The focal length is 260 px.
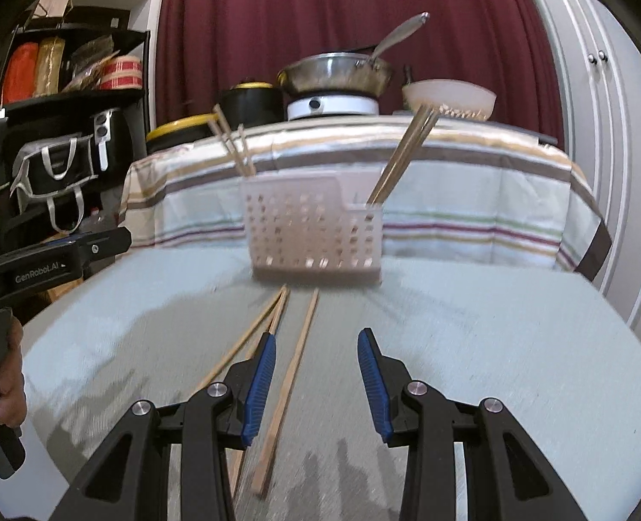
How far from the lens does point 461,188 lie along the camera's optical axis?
428mm

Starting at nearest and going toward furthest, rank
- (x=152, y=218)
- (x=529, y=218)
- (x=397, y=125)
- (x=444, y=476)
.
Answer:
(x=444, y=476), (x=529, y=218), (x=397, y=125), (x=152, y=218)

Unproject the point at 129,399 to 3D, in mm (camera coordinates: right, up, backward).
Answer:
(-177, -126, -168)

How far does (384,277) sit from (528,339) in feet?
0.704

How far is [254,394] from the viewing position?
7.6cm

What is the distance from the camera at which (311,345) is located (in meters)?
0.243

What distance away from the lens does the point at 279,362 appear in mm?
222

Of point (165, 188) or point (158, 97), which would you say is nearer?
point (165, 188)

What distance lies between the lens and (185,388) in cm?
19.0

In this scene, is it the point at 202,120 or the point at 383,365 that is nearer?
the point at 383,365

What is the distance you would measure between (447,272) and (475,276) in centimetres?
4.4

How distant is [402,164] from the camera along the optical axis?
257mm

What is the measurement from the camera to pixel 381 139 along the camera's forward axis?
0.444 metres

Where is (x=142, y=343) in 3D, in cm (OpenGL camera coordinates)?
(-20.8, -9.4, -24.4)

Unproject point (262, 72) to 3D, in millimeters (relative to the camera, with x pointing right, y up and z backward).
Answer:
(-252, 845, -928)

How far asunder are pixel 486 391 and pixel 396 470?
0.336 feet

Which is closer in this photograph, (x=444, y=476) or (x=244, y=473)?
(x=444, y=476)

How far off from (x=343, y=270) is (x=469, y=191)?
0.301 meters

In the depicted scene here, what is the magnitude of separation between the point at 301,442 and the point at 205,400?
117 millimetres

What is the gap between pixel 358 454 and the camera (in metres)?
0.136

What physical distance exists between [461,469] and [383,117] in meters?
0.603

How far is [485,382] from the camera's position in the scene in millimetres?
173

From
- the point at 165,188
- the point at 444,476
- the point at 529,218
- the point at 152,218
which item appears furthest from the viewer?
the point at 152,218
